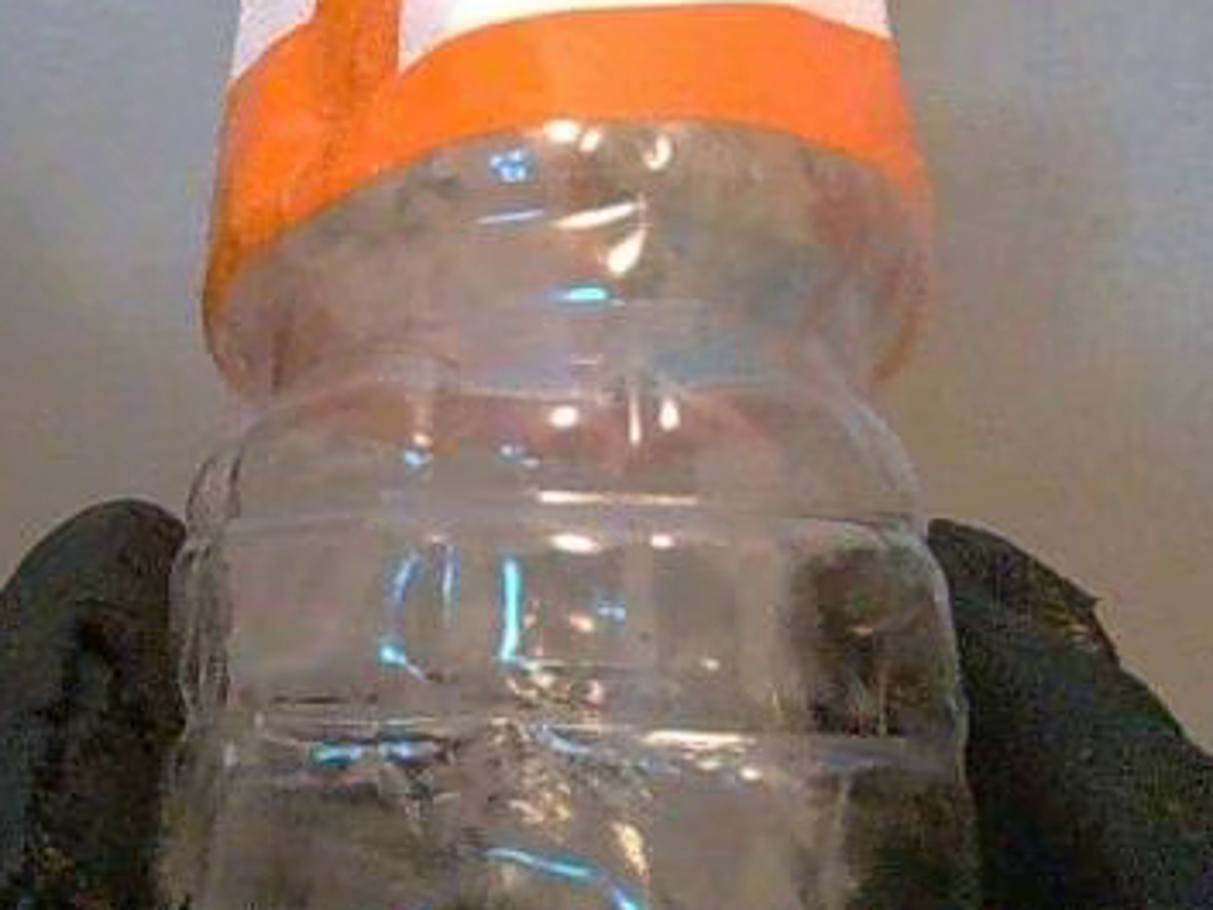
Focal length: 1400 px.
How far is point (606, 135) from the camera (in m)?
0.081
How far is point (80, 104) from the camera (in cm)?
42.0
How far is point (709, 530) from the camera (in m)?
0.072
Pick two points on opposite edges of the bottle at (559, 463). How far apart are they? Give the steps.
Real size ≈ 4.1 cm
Opposite edges: (211, 463), (905, 463)
Size in pixels = 905 - 211 = 694 px
